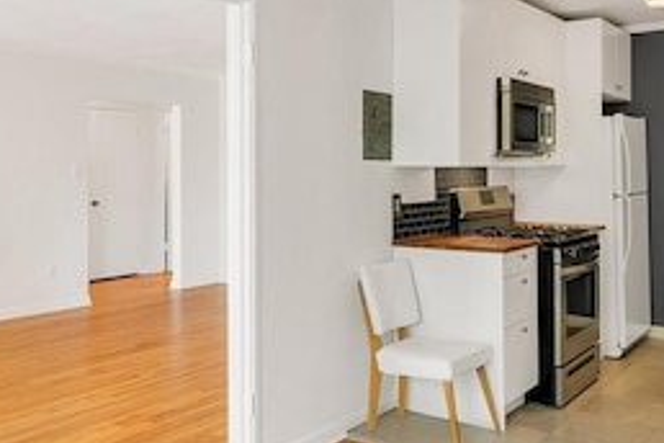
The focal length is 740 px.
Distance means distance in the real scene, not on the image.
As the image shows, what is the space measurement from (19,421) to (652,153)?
16.0ft

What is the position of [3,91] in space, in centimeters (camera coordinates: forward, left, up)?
(643, 294, 117)

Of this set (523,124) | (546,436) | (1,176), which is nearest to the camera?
(546,436)

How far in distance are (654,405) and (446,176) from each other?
5.80ft

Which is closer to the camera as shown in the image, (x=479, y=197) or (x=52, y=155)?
(x=479, y=197)

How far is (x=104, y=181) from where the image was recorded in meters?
9.03

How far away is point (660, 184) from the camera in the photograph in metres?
5.85

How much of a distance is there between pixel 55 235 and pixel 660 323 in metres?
5.29

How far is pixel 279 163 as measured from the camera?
10.9ft

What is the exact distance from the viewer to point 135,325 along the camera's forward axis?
6400mm

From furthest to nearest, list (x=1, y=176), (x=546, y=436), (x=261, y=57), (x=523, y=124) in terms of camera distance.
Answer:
1. (x=1, y=176)
2. (x=523, y=124)
3. (x=546, y=436)
4. (x=261, y=57)

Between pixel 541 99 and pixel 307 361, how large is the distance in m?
2.41

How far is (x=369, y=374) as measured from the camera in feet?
13.1

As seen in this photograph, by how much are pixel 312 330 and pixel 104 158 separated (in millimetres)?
6231

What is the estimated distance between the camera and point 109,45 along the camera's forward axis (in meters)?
6.31

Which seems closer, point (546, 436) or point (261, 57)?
point (261, 57)

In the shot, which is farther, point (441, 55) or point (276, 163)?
point (441, 55)

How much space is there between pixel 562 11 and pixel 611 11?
0.35 m

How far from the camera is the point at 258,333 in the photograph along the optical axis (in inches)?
128

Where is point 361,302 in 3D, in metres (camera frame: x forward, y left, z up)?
(3.91, -0.15, -0.41)

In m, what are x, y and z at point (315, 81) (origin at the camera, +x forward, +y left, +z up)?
(3.53, 0.09, 0.68)

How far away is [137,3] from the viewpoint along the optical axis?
4.69m

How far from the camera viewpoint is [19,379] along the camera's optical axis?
475 cm
